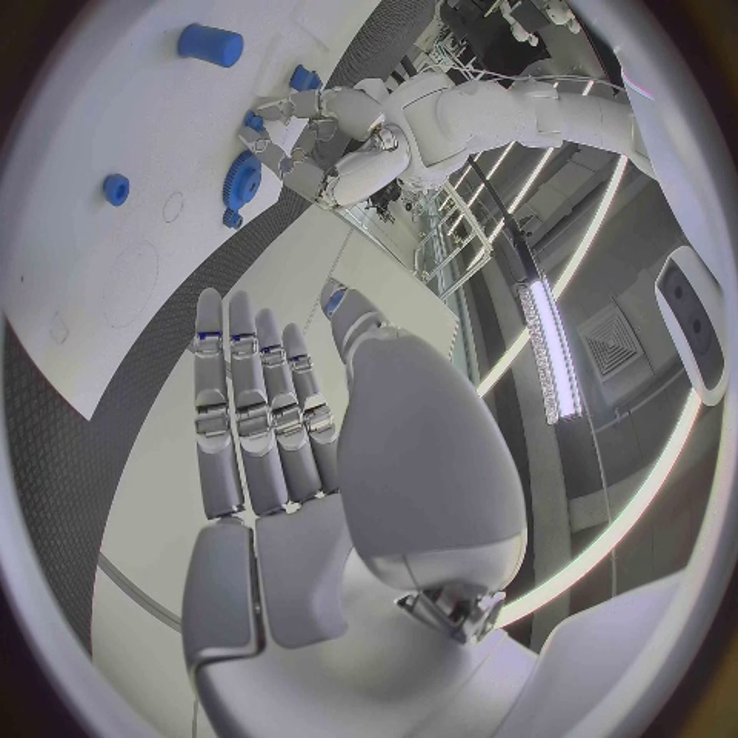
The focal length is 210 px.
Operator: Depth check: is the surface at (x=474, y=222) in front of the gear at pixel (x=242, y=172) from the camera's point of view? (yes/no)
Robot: No
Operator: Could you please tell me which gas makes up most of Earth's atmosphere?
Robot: Nitrogen
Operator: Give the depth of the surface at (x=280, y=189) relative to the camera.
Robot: About 30.7 cm
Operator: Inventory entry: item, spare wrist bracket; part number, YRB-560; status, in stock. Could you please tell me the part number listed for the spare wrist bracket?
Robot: The part number listed for the spare wrist bracket is YRB-560.
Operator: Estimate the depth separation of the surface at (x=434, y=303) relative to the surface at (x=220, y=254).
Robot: About 99.2 cm
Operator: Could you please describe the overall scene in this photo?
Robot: A grey and white robotic hand with its fingers extended fills the foreground, seen through a round, wide-angle view. Beyond it, another robotic hand and arm reach toward several blue parts on a white surface. Bright strip lights and a dark ceiling are visible on the right.
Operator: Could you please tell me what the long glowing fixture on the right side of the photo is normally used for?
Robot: Lighting a room
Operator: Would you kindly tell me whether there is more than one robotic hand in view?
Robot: Yes, there is more than one robotic hand in view.
